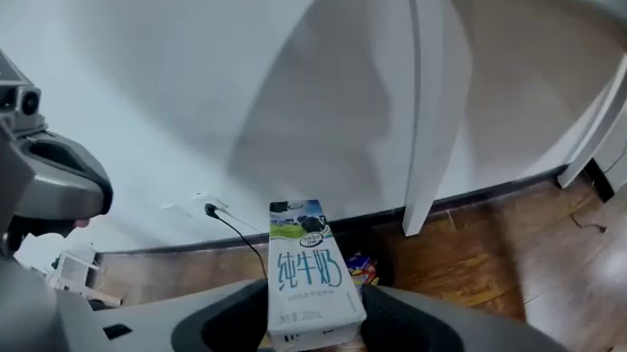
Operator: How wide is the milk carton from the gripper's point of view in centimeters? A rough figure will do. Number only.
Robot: 5
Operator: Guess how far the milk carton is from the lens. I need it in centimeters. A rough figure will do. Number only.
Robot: 8
